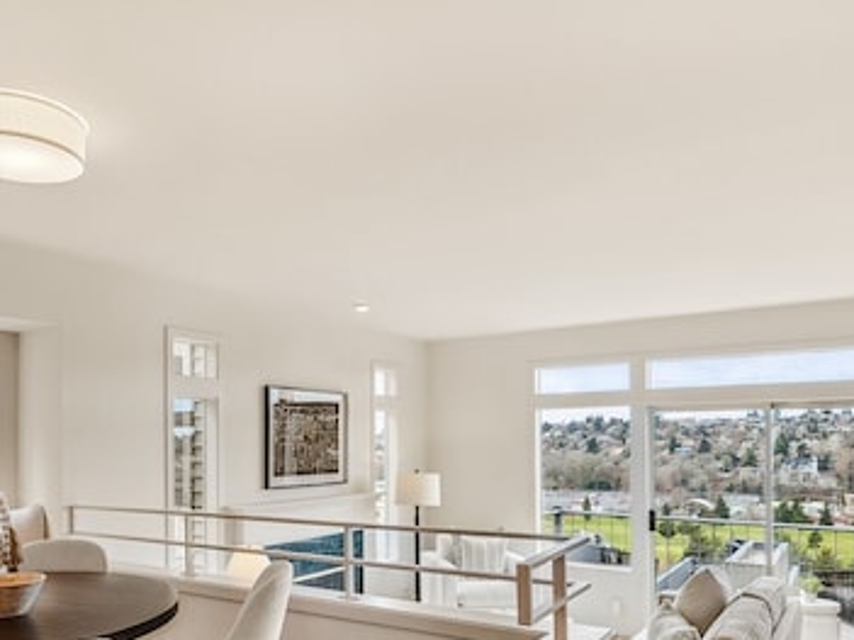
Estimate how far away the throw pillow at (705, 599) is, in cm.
364.6
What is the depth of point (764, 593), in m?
3.680
